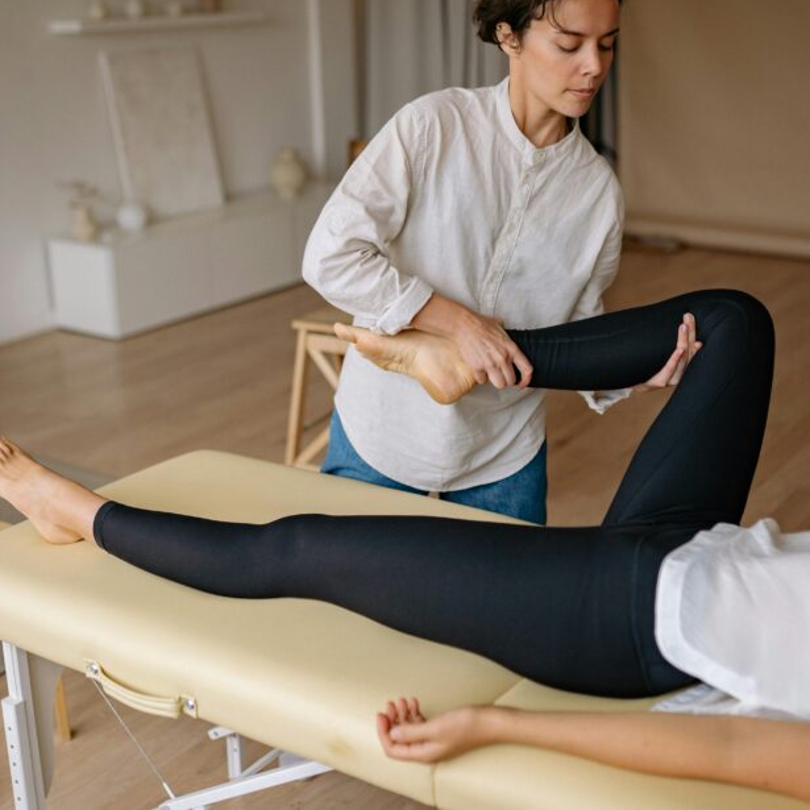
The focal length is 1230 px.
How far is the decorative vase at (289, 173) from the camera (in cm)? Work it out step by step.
Edge pixels: (289, 148), (289, 198)
Physical size ≈ 21.3 cm
Size in the image = 198 − 148 = 50 px
Depth = focal length × physical size / size in the image = 1230 × 21.3 / 50 = 524.0 cm
